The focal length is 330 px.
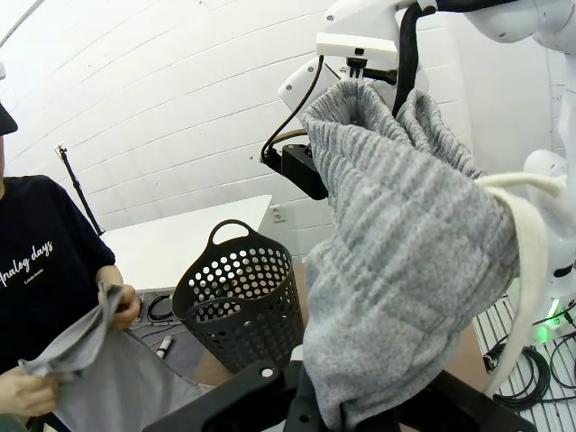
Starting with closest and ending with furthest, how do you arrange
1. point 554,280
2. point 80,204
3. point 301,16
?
1. point 554,280
2. point 301,16
3. point 80,204

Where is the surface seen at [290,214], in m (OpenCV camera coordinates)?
(0.016, -0.011, 1.934)

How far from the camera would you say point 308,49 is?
1530mm

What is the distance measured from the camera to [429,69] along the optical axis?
1.476 m

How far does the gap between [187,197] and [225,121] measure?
0.564m

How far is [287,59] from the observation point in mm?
1569

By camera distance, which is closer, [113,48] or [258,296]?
[258,296]

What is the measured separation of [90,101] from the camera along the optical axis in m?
1.799

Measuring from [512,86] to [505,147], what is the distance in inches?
14.00

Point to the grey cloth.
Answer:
[405, 252]

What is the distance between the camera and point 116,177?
2.036 metres

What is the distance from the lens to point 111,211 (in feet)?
7.154

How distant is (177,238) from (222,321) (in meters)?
0.890

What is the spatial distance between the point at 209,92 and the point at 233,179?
0.525m

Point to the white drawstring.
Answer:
(530, 271)

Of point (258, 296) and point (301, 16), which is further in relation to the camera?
point (301, 16)

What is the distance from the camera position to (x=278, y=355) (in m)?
0.585

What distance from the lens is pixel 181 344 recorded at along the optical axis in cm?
203.5

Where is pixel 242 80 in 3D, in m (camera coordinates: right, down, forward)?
(-0.247, -0.728, 1.645)
